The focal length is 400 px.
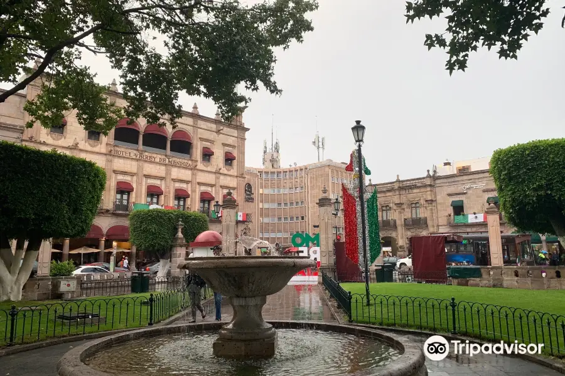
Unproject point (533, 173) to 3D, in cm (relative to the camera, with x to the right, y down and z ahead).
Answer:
(1176, -69, 1852)

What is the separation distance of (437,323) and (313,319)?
3291 mm

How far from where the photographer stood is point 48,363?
6898mm

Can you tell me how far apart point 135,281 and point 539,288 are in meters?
19.3

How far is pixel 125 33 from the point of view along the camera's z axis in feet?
33.8

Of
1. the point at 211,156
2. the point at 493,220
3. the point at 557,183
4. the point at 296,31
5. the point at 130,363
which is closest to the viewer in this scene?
the point at 130,363

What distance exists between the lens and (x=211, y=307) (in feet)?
48.9

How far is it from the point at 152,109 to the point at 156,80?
958mm

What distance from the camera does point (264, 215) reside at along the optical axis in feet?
229

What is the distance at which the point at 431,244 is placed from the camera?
23.7 metres

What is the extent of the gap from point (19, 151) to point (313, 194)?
54.4 m

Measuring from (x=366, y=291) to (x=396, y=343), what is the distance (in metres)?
5.94

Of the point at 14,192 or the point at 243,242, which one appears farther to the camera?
the point at 243,242

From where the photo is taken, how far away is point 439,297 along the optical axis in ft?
45.8

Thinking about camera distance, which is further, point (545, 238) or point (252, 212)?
point (252, 212)

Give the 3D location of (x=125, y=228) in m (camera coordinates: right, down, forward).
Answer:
(-14.11, 3.63, 35.53)

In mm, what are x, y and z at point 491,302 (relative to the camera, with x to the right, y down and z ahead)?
(6747, 3692, 12758)

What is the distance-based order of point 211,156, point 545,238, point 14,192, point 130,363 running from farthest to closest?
point 211,156 > point 545,238 > point 14,192 > point 130,363

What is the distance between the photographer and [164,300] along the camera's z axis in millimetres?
12383

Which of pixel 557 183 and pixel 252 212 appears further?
pixel 252 212

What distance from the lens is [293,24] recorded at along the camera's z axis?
1191cm

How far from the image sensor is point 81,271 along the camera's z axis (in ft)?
83.9

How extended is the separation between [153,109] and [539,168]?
17.3 metres
